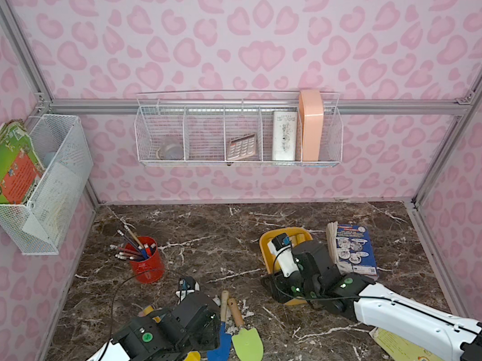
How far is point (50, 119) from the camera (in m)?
0.92
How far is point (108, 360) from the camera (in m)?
0.49
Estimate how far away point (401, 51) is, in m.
0.89
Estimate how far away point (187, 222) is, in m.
1.18
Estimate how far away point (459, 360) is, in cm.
44.0
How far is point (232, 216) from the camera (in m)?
1.20
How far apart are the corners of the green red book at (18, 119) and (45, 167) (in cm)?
13.3
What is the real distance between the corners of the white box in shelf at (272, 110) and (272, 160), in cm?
13.6
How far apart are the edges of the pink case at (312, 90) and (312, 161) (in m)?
0.18
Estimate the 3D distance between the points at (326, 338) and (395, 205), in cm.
59.9
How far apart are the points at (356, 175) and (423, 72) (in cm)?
37.4
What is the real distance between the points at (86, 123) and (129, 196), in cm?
31.4
